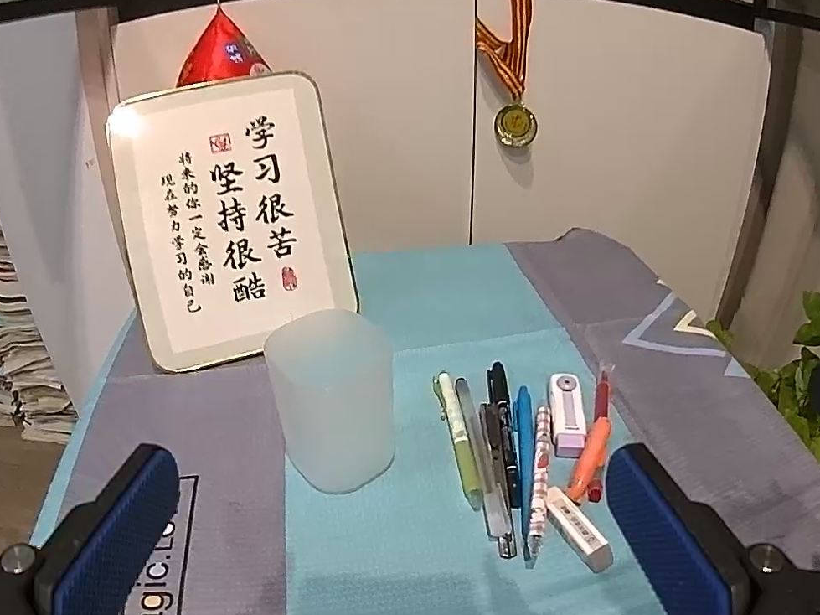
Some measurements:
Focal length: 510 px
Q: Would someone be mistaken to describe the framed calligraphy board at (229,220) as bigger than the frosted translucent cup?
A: no
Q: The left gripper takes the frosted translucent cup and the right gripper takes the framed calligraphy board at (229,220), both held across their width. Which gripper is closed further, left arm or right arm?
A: left arm
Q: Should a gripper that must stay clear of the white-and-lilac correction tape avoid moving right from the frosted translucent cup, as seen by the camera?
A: yes
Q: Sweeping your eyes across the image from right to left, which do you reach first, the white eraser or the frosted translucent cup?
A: the white eraser
